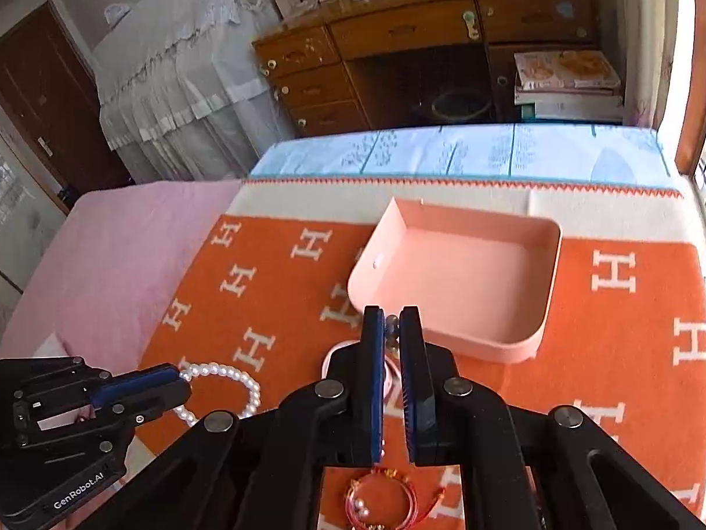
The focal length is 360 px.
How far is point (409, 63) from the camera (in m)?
1.329
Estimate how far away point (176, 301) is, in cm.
45.7
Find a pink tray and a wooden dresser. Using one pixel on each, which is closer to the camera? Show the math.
Pink tray: at (476, 271), depth ≈ 34.2 cm
Wooden dresser: at (347, 64), depth ≈ 115.1 cm
Compare the depths: 34.2 < 115.1
Closer to the camera: pink tray
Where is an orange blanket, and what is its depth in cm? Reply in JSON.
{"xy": [625, 347], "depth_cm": 24.2}
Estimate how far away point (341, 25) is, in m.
1.023
